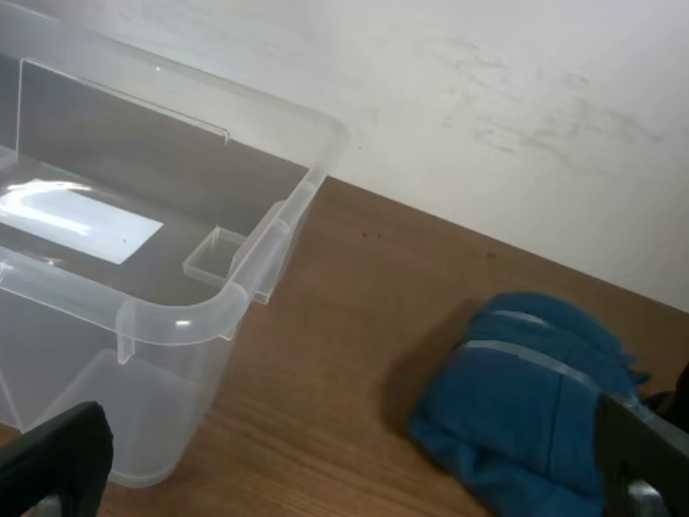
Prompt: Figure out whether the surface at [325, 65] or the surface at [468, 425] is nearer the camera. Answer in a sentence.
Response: The nearer to the camera, of the surface at [468, 425] and the surface at [325, 65], is the surface at [468, 425].

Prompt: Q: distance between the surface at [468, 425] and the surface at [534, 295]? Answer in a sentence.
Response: Going straight from the surface at [468, 425] to the surface at [534, 295] covers 6.7 inches.

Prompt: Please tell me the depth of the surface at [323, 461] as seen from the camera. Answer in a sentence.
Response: The surface at [323, 461] appears at a camera distance of 10.9 inches.

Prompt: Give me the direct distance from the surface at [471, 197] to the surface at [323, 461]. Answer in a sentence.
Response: The distance separating the surface at [471, 197] and the surface at [323, 461] is roughly 17.0 inches.

